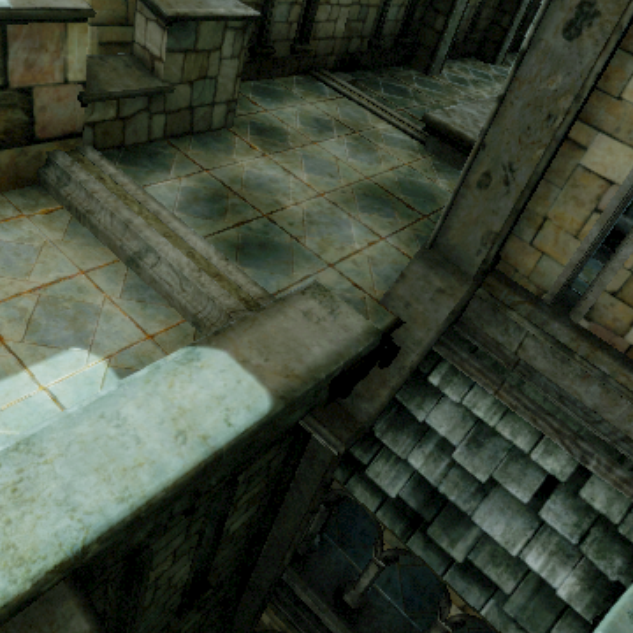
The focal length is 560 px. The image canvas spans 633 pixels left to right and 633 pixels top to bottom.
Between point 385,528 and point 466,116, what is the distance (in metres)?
6.31

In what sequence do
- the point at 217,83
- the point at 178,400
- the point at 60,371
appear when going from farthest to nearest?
the point at 217,83 > the point at 60,371 > the point at 178,400

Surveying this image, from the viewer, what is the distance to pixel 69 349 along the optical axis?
15.2ft

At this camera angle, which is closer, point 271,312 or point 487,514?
point 271,312

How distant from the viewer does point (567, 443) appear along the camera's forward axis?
213 inches

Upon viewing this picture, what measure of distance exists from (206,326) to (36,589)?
8.12 ft

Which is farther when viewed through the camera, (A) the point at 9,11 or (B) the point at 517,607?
(B) the point at 517,607

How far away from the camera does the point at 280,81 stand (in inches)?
366

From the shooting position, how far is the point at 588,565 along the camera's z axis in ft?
17.2

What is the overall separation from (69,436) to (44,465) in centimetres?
21

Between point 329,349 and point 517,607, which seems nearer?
point 329,349

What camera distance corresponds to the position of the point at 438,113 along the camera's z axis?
8519mm

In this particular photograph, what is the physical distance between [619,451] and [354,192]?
4222 mm

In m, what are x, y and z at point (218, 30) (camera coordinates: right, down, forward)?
(-1.12, -3.33, 6.43)

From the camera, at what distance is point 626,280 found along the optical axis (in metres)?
4.75

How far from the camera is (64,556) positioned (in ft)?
9.78

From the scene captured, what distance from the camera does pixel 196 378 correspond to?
3979 millimetres

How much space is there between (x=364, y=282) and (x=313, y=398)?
1.48m

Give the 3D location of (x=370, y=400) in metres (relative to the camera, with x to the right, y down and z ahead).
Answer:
(0.54, 0.80, 5.54)

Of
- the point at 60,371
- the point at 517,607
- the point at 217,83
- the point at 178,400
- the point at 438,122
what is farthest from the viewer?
the point at 438,122

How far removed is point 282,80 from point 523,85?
5.86 m

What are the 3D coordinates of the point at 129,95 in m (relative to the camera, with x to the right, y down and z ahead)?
(-2.00, -2.39, 6.06)

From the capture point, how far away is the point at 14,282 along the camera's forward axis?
4.97 metres
